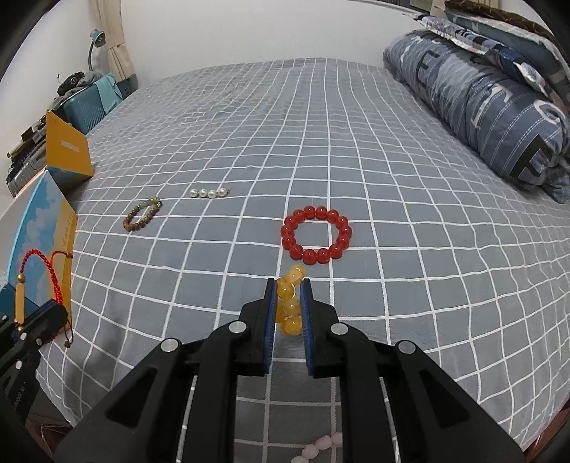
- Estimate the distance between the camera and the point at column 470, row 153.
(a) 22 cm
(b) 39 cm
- (b)
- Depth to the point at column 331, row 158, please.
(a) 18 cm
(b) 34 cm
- (b)
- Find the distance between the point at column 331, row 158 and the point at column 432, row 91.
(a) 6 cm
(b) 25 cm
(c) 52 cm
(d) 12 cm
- (c)
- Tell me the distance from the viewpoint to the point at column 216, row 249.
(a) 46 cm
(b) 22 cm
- (b)
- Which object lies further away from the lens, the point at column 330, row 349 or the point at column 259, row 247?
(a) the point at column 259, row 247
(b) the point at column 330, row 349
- (a)
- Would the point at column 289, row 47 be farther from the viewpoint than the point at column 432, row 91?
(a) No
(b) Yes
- (b)
